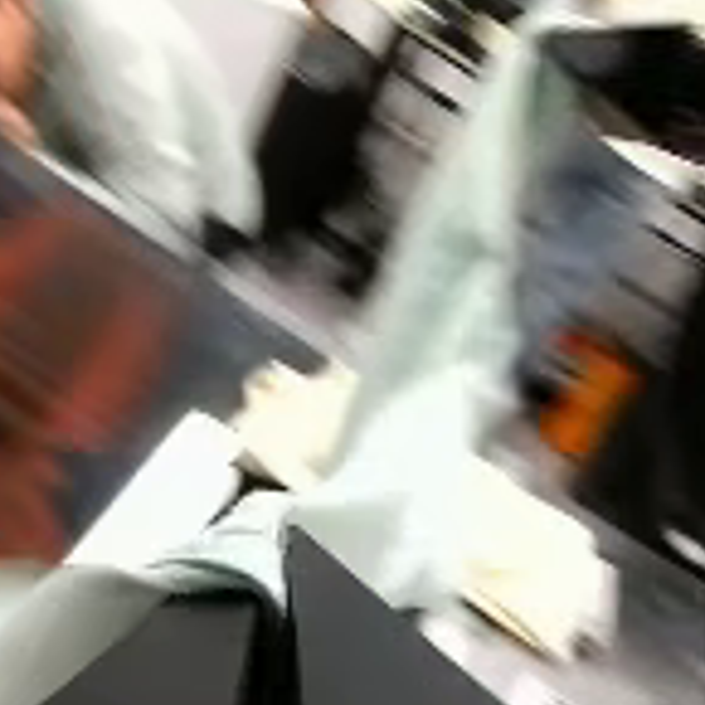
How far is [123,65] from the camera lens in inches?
63.64

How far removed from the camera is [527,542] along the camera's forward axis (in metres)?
1.135

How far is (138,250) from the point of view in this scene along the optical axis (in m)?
1.265

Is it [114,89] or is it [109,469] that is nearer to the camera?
[109,469]

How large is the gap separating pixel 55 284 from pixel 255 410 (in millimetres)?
238

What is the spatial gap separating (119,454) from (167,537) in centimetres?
9.4

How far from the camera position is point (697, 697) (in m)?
1.155

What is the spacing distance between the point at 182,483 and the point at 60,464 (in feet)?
0.365

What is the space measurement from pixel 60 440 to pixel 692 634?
694 millimetres

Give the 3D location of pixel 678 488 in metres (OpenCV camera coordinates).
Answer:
(0.515, 0.217, 1.886)

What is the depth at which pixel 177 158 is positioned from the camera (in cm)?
171.4

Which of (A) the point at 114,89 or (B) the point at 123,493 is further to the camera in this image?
(A) the point at 114,89

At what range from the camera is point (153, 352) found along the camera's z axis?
113.2 cm

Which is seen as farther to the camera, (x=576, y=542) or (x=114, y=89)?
(x=114, y=89)

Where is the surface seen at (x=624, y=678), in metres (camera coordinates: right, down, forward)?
(0.258, 0.310, 1.119)

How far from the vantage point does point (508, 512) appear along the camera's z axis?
1143 millimetres

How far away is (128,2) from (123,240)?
0.513 metres

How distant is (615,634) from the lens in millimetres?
1169

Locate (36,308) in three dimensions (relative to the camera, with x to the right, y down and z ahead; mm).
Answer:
(-300, -42, 1094)

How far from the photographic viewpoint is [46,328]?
1.079 m

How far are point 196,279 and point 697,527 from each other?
3.279ft
